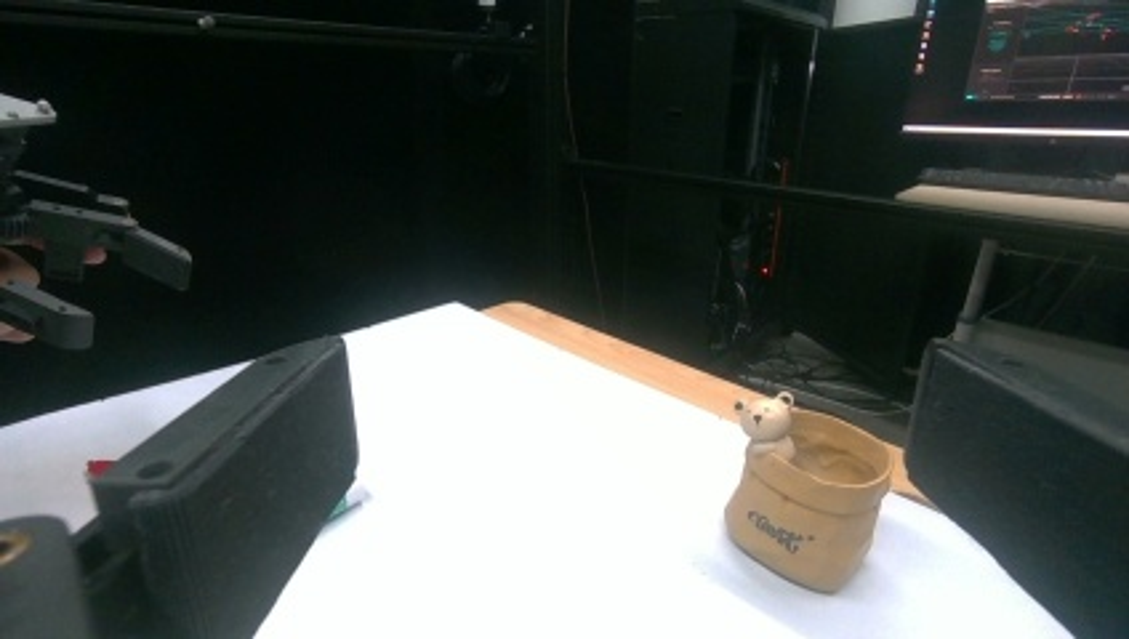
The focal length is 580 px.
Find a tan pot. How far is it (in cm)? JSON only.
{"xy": [805, 512], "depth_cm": 30.7}
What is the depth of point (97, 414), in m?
0.486
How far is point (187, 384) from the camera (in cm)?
53.7
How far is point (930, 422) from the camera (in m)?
0.085
